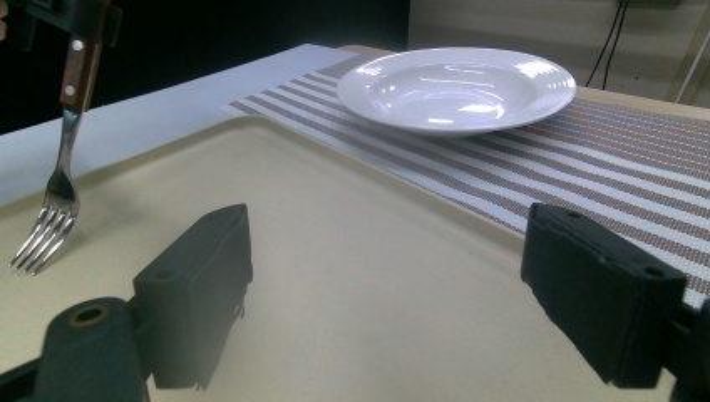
nearer the camera? the surface at [397, 349] or the surface at [273, 76]
Answer:
The surface at [397, 349].
nearer the camera? the surface at [601, 29] or the surface at [581, 310]
Answer:
The surface at [581, 310].
nearer the camera? the surface at [307, 277] or the surface at [252, 74]
Answer:
The surface at [307, 277].
If you stretched a string from the surface at [601, 29] straight to the surface at [397, 349], how long would it be?
Answer:
About 1429 millimetres.
What is the depth value of the surface at [248, 19]?
Answer:
It's 834 millimetres away.
